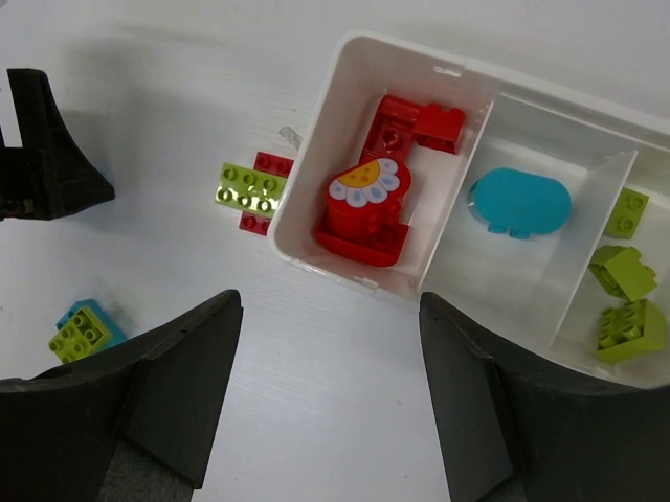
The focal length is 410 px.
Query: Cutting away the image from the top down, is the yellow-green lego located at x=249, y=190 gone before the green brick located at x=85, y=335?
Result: Yes.
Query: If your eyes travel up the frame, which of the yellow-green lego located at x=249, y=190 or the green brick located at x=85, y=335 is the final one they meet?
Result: The yellow-green lego.
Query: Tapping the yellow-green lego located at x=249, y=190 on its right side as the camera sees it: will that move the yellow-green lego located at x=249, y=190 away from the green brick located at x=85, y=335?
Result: No.
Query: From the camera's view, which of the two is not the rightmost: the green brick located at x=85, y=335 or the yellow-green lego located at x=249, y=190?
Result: The green brick.
